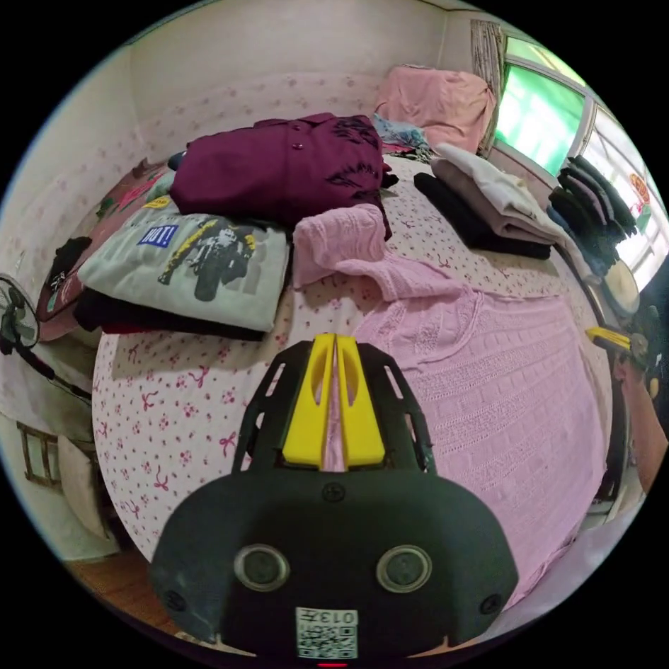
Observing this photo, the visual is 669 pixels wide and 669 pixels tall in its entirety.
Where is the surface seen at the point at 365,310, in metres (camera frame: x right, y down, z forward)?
(0.037, -0.029, 0.235)

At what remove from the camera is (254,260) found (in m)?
0.17

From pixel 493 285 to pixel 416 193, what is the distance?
0.29 meters

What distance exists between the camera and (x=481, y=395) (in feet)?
0.61

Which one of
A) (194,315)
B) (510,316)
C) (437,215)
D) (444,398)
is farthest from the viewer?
(437,215)

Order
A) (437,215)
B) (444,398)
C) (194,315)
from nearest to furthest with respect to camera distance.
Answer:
(194,315) → (444,398) → (437,215)

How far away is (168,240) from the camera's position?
5.36 inches

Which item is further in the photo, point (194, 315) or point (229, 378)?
point (229, 378)

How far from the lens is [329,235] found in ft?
0.62

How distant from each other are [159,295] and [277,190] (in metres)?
0.16

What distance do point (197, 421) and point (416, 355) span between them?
0.827 feet

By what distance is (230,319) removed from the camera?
161 millimetres

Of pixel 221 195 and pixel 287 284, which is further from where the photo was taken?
pixel 287 284

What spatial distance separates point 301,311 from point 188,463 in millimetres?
216

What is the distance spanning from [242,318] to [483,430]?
0.28 meters

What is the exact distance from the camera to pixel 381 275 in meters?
0.20

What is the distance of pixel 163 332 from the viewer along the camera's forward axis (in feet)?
0.70

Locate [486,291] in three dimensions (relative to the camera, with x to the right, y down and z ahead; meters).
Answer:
(0.221, -0.064, 0.236)

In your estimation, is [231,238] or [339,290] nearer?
[231,238]

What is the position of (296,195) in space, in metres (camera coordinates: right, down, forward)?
(-0.042, -0.155, 0.189)

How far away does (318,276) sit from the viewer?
243 mm

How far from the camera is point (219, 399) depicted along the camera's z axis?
183 mm

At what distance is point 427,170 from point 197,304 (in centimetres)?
76.4
